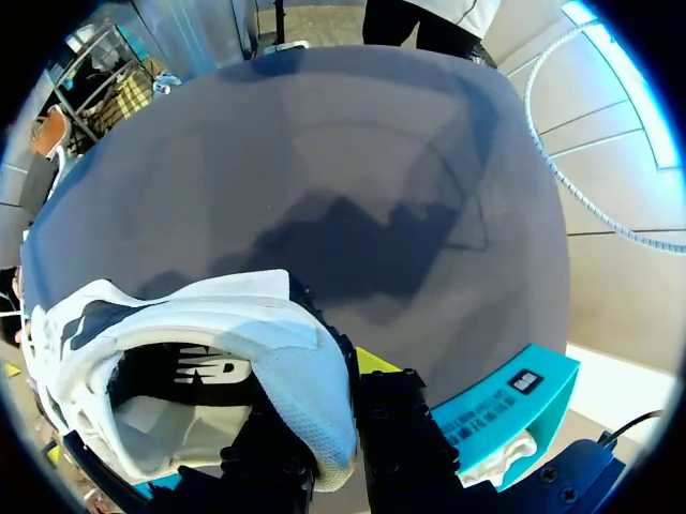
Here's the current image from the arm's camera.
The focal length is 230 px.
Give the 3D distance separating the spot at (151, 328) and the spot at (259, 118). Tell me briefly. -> I'd say 28.5cm.
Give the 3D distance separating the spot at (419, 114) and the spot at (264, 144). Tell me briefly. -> I'd say 23.6cm.
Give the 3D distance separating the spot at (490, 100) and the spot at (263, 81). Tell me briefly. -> I'd say 44.6cm.
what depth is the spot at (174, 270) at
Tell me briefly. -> The spot at (174, 270) sits about 23.6cm away.
